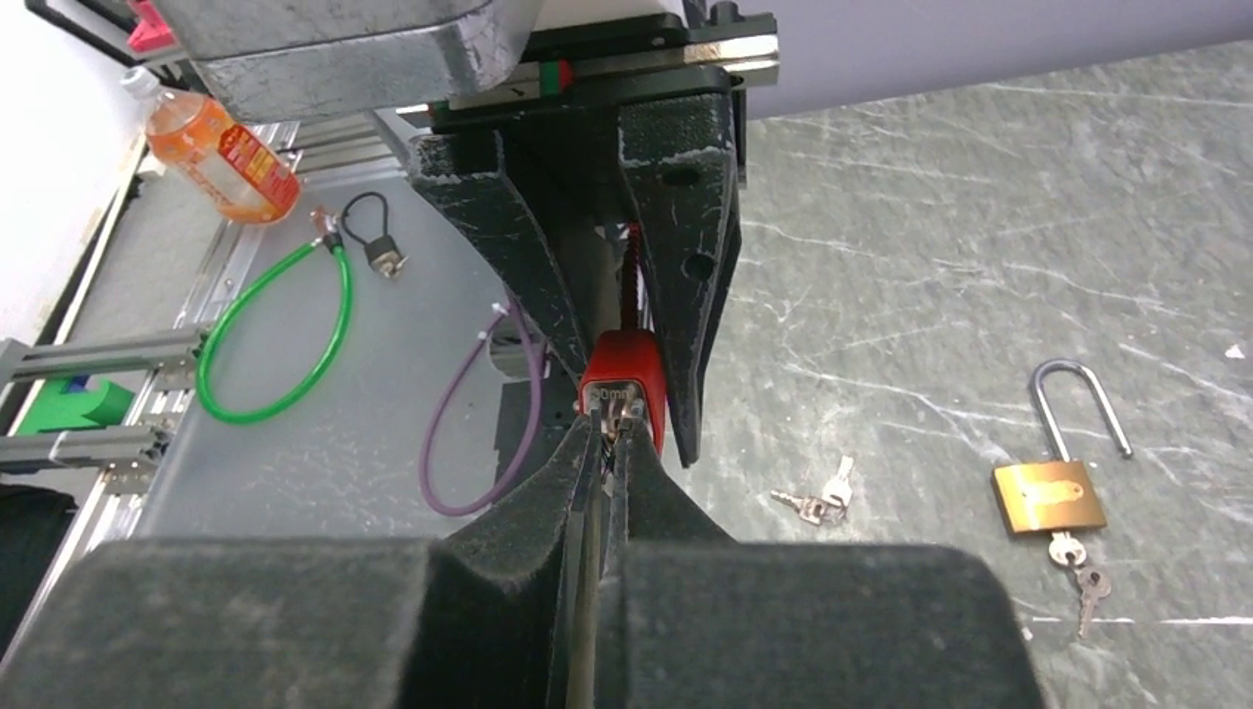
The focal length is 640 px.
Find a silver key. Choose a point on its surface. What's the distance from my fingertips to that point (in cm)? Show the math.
Where the fingertips would meet: at (613, 432), depth ≈ 14.9 cm
Silver key: at (811, 508), depth ≈ 46.9 cm
Forward = object depth − fingertip depth = 46.9 − 14.9 = 32.0 cm
Right of the fingertips ≈ 13.3 cm
Down from the fingertips ≈ 9.6 cm
Straight-line distance = √(forward² + right² + down²) = √(32.0² + 13.3² + 9.6²) = 36.0 cm
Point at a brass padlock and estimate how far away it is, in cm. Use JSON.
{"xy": [1046, 494], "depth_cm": 42.4}
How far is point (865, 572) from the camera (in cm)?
3.2
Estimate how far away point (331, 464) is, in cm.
59.7
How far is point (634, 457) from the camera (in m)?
0.115
